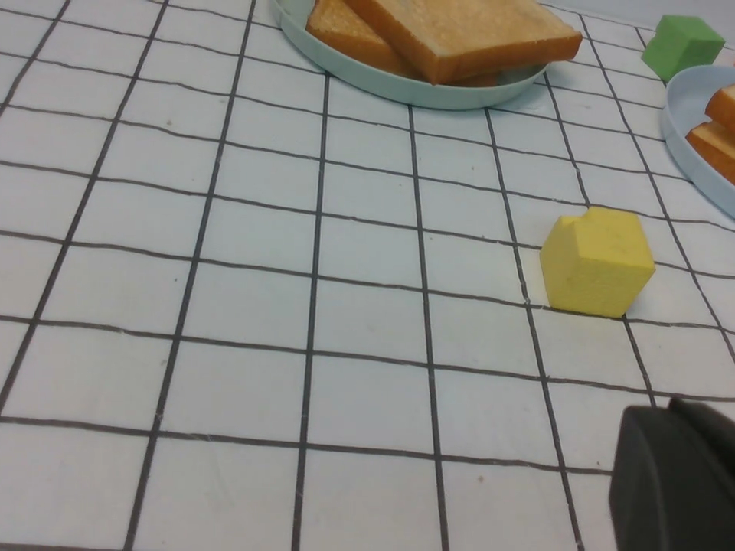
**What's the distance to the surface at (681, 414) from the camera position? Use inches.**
4.2 in from the camera.

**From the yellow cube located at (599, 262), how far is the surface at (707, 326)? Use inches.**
About 3.1 in, straight-line.

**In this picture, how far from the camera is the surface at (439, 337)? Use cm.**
The surface at (439, 337) sits about 28.5 cm away.

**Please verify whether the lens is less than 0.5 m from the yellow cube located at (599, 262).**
Yes.

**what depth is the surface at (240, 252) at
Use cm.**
It's 29.4 cm away.

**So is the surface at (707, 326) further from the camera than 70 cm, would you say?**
No.

